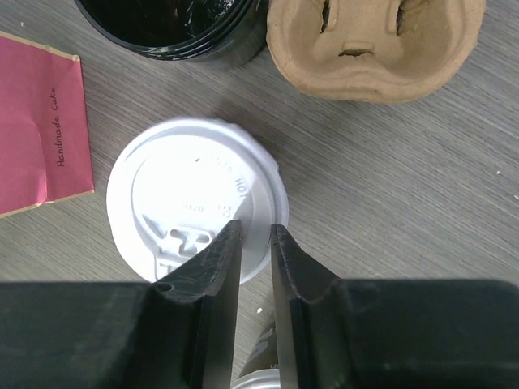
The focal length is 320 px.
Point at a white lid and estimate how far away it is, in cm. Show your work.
Position in the image: (190, 176)
Endpoints: (107, 199), (287, 201)
Span in the image = sqrt((287 - 107)^2 + (201 - 199)^2) = 180 px
Actual span ≈ 9.1 cm
Distance from the camera = focal length * actual span / span in the image = 320 * 9.1 / 180 = 16.2 cm
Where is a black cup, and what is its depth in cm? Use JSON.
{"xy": [215, 32], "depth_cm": 13.2}
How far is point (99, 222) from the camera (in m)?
0.277
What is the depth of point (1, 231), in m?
0.298
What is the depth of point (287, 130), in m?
0.235
